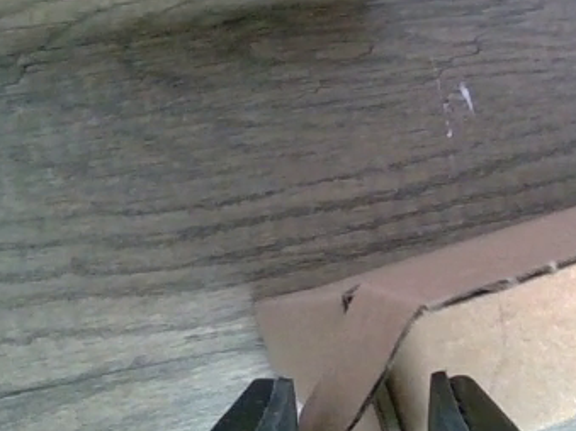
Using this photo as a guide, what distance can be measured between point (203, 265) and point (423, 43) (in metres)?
0.121

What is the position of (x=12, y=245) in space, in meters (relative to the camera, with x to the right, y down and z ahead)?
(-0.088, 0.009, 0.226)

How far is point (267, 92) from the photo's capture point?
0.805 ft

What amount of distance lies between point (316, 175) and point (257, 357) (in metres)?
0.067

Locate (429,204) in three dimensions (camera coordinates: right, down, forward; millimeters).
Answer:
(53, -4, 248)

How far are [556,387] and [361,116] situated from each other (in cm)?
15.5

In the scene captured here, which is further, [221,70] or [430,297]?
[221,70]

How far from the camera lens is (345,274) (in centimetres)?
23.9

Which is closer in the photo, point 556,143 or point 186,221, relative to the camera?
point 186,221

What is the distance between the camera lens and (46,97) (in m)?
0.234

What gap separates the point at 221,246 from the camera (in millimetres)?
235

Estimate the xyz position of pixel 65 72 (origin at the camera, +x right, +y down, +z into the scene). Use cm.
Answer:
(-7.6, -5.0, 23.6)

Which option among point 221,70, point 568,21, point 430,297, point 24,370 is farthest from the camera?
point 568,21

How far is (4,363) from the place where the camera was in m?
0.221

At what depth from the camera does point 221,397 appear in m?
0.228

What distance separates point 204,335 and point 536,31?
17.9 cm

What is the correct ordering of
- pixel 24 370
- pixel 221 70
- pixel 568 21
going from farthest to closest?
pixel 568 21
pixel 221 70
pixel 24 370

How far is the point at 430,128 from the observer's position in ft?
0.828

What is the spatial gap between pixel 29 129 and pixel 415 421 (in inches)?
6.90

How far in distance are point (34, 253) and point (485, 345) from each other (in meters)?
0.165

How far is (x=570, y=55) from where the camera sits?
26.6cm

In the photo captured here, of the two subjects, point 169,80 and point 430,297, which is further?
point 169,80

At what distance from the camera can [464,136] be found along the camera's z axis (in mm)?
254
